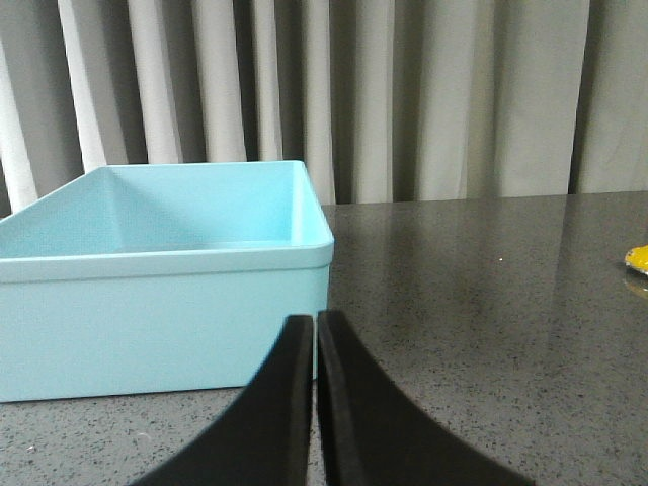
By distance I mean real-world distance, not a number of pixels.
The distance of point (559, 271) from point (388, 276) is about 17.9 cm.
From point (507, 279) to point (154, 149) it is 51.6 cm.
From the lens, point (14, 398) is about 31.3 cm away.
Along the optical axis, point (376, 50) is offset behind point (388, 276) by 20.1 cm.
By my estimate, point (325, 22) is 67.8 cm from the camera.
